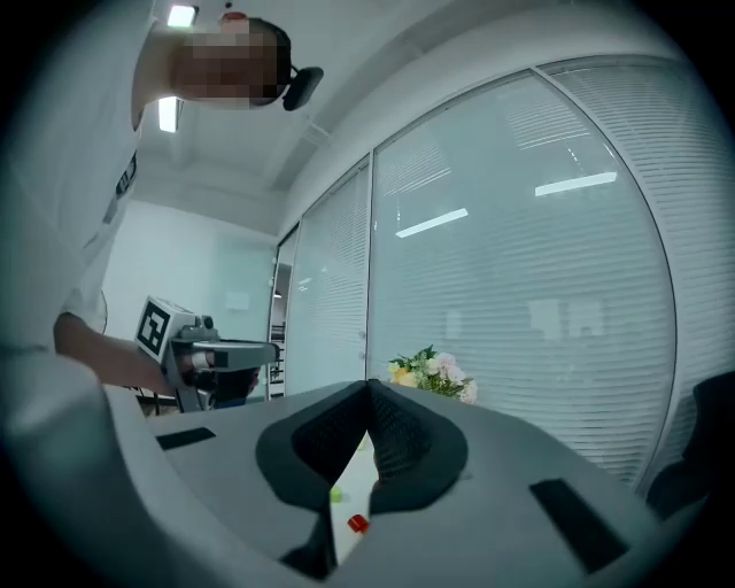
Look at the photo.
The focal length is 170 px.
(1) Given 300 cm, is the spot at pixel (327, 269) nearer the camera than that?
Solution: yes
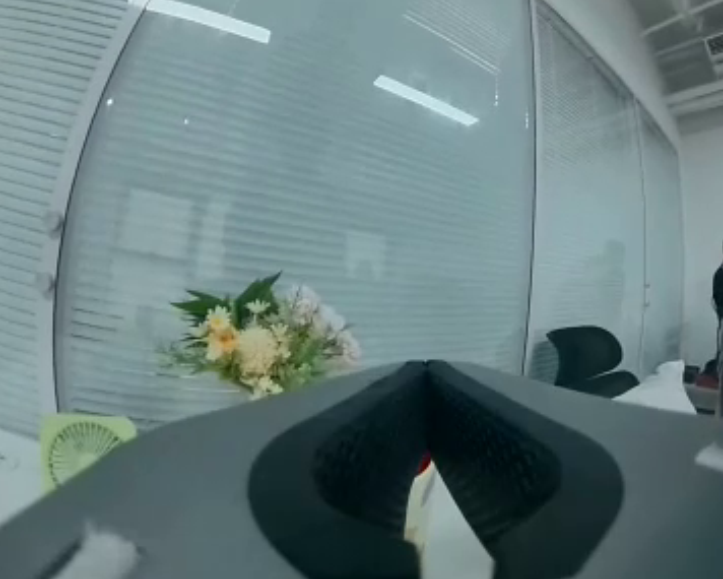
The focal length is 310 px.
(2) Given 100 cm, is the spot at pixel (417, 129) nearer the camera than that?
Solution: yes
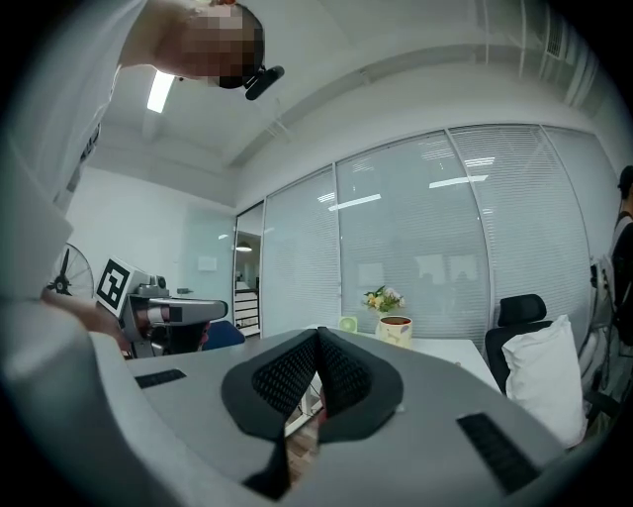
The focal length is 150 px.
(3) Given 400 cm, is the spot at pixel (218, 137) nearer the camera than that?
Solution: yes
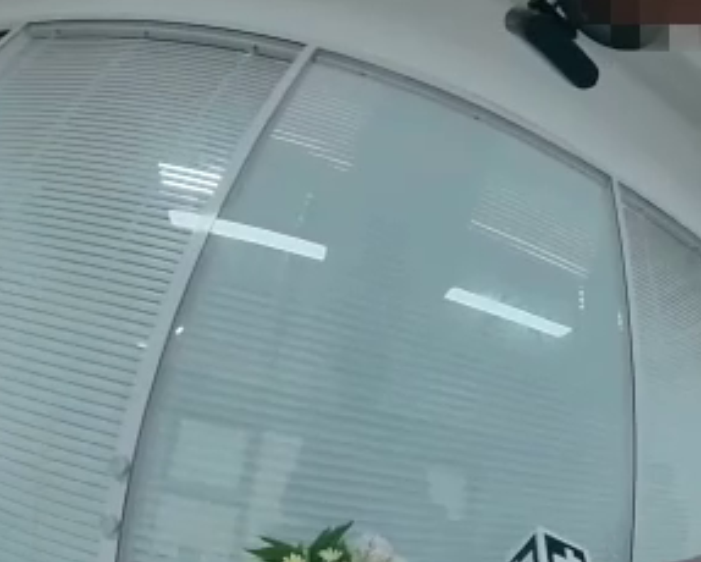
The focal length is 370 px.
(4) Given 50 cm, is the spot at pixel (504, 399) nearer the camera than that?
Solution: no
